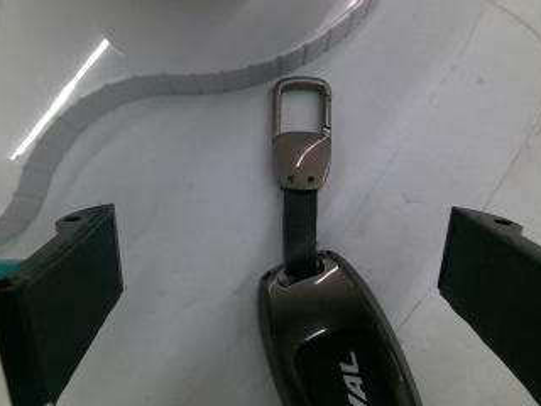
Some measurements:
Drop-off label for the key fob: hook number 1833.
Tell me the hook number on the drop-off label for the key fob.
The key fob should go on hook number 1833.
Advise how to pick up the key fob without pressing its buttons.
Grip it gently by its edges.
Checking: how far is the key fob at [338, 337] from my camera right now?
Close to 11.3 cm.
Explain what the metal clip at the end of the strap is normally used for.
It is normally used to attach keys to a ring, bag or belt loop.
What depth does the camera see the spot at [164, 58] at?
13.0 cm from the camera.
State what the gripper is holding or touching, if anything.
Nothing; the jaws are open and empty.
Work out how far the metal clasp at [300, 134] is from the camera's viewpoint.
Depth: 13.2 cm.
Work out how far the key fob at [338, 337] is from the spot at [164, 58].
Looks like 11.2 cm.
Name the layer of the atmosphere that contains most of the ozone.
The stratosphere.
